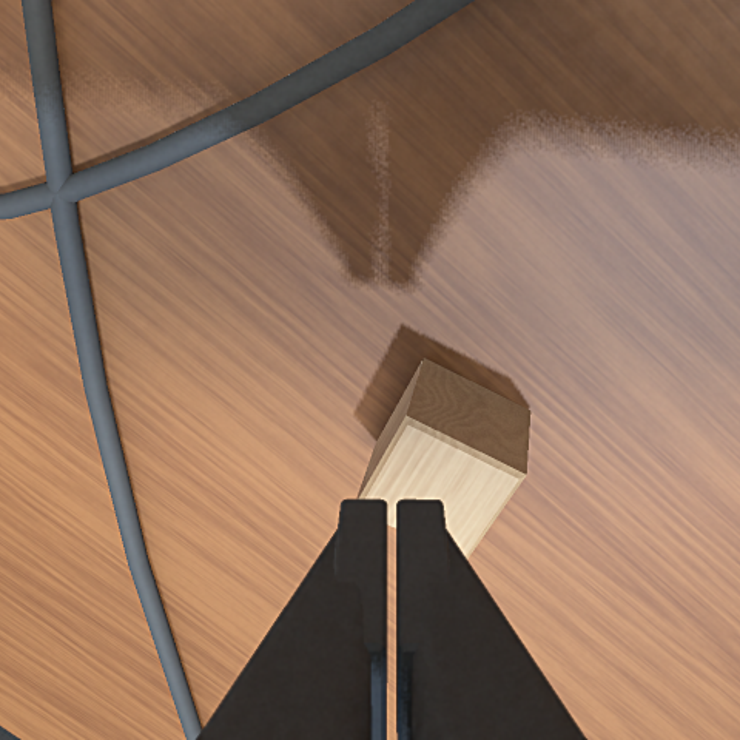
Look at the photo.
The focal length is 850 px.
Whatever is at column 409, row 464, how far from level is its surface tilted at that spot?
0 degrees
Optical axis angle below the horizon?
59 degrees
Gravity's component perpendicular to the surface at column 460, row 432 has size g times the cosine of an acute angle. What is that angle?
89 degrees
